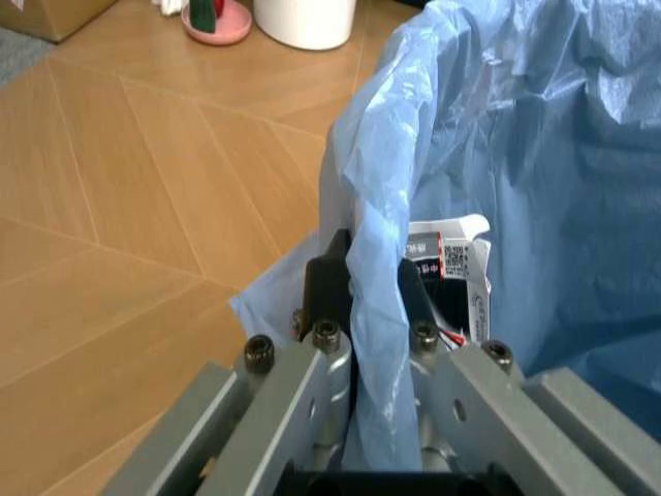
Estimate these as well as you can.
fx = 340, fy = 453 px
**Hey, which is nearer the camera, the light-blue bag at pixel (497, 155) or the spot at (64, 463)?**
light-blue bag at pixel (497, 155)

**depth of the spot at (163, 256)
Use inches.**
23.9

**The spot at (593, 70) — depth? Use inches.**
5.6

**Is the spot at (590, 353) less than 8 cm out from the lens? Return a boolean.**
false

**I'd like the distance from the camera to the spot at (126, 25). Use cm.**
97.9

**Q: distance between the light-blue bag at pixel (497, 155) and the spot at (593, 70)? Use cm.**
4.4

